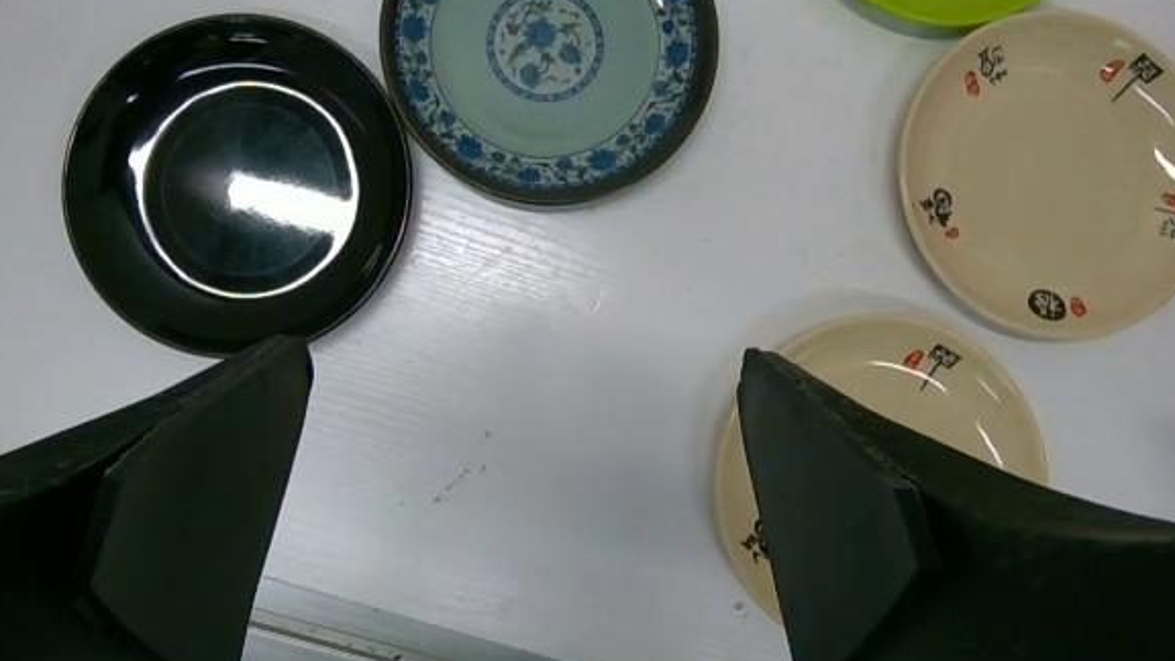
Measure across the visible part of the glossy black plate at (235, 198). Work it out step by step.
Actual size ≈ 14.9 cm
Opposite edges: (65, 217), (407, 147)
Apparent size = √((407 - 65)² + (217 - 147)²) = 349 px
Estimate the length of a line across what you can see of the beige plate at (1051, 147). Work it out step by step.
Actual size ≈ 15.5 cm
Opposite edges: (1051, 11), (1051, 337)
Apparent size = 337 - 11 = 326 px
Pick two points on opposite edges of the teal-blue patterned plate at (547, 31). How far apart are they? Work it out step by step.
Actual size ≈ 15.0 cm
Opposite edges: (382, 38), (717, 38)
Apparent size = 717 - 382 = 335 px
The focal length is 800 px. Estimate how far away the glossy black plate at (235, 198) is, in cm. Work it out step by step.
Depth = focal length · actual size / apparent size = 800 · 14.9 / 349 = 34.2 cm
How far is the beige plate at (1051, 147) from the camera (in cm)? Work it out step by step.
Depth = focal length · actual size / apparent size = 800 · 15.5 / 326 = 38.0 cm
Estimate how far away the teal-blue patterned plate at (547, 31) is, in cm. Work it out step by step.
Depth = focal length · actual size / apparent size = 800 · 15.0 / 335 = 35.8 cm
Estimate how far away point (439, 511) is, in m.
0.358
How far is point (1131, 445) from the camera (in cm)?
37.2
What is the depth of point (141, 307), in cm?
34.2
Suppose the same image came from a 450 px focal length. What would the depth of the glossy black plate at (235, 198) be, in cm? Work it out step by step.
Depth = focal length · actual size / apparent size = 450 · 14.9 / 349 = 19.2 cm
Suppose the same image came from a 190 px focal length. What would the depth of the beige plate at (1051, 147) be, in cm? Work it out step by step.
Depth = focal length · actual size / apparent size = 190 · 15.5 / 326 = 9.0 cm
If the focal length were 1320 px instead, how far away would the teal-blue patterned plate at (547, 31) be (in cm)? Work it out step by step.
Depth = focal length · actual size / apparent size = 1320 · 15.0 / 335 = 59.1 cm
